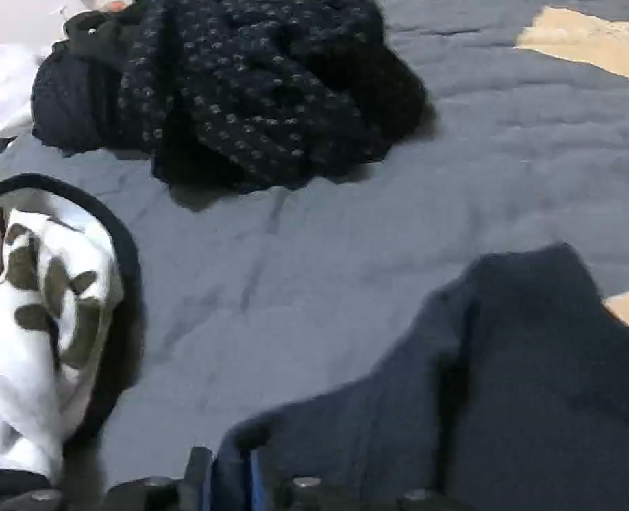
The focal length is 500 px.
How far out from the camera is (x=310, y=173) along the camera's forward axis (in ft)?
1.096

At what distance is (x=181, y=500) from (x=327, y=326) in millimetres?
153

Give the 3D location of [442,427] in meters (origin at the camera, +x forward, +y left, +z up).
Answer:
(0.164, -0.045, -0.057)

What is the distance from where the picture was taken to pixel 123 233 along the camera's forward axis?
0.330 metres

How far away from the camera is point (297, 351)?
231mm

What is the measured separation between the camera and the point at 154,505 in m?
0.082

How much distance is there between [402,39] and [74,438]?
19.31 inches

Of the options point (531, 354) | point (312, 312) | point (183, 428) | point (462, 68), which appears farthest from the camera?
point (462, 68)

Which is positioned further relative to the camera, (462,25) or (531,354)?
(462,25)

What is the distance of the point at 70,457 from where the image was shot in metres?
0.208

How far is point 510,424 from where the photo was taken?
16.7 centimetres

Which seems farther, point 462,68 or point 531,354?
point 462,68

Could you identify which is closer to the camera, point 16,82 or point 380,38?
point 380,38

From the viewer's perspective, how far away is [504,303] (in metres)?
0.192

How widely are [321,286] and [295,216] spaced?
66 millimetres

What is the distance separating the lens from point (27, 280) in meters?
0.227

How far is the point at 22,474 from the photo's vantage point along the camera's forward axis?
0.505 ft

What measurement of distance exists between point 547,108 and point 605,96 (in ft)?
0.203

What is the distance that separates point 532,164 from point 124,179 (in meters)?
0.322

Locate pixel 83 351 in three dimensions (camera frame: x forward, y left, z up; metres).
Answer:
(0.224, 0.110, -0.044)

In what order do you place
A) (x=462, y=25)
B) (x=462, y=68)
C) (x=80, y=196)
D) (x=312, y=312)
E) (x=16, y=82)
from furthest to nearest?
(x=16, y=82), (x=462, y=25), (x=462, y=68), (x=80, y=196), (x=312, y=312)

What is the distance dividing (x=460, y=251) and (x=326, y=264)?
0.071m

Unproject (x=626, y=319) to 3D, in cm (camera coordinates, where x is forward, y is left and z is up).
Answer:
(19.7, -14.1, -2.2)
